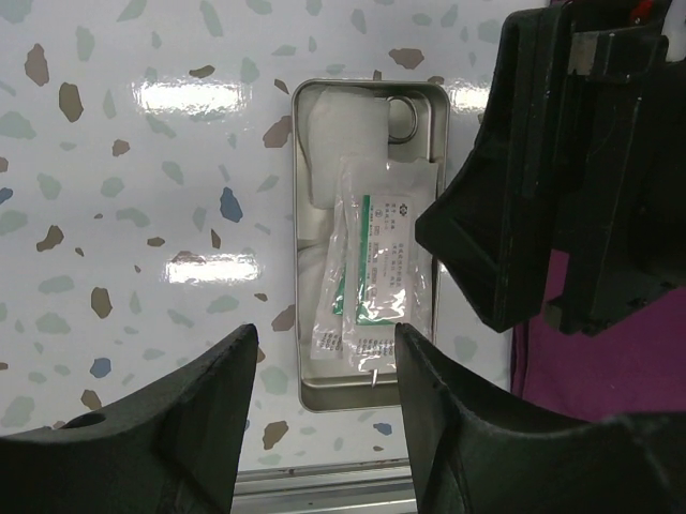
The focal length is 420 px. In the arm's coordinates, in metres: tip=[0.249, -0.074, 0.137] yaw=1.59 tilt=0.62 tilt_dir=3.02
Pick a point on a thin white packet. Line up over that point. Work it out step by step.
Thin white packet: at (387, 195)
Going straight down, the gripper lands at: (314, 253)
Offset right in the picture ≈ 0.043 m
Offset up in the picture ≈ 0.038 m
Picture right, in the arm's axes = (cos(yaw), sin(yaw)) = (cos(1.59), sin(1.59)) = (-0.019, 1.000)
Picture up, in the arm's axes = (-sin(yaw), cos(yaw)) = (-1.000, -0.019)
Move = offset right · picture right + offset up · picture up = 0.043 · (-0.019, 1.000) + 0.038 · (-1.000, -0.019) = (-0.039, 0.042) m
New position = tip + move = (0.249, -0.074) + (-0.039, 0.042) = (0.210, -0.032) m
Distance to move = √((-0.039)² + 0.042²) = 0.057 m
Lined up already (within 0.02 m)? 0.057 ≥ 0.02, so no
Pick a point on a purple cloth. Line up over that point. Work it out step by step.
Purple cloth: at (627, 368)
Going straight down, the gripper lands at: (314, 253)
Offset right in the picture ≈ 0.239 m
Offset up in the picture ≈ -0.096 m
Picture right, in the arm's axes = (cos(yaw), sin(yaw)) = (cos(1.59), sin(1.59)) = (-0.019, 1.000)
Picture up, in the arm's axes = (-sin(yaw), cos(yaw)) = (-1.000, -0.019)
Move = offset right · picture right + offset up · picture up = 0.239 · (-0.019, 1.000) + (-0.096) · (-1.000, -0.019) = (0.091, 0.241) m
New position = tip + move = (0.249, -0.074) + (0.091, 0.241) = (0.340, 0.167) m
Distance to move = √(0.091² + 0.241²) = 0.258 m
Lined up already (within 0.02 m)? 0.258 ≥ 0.02, so no
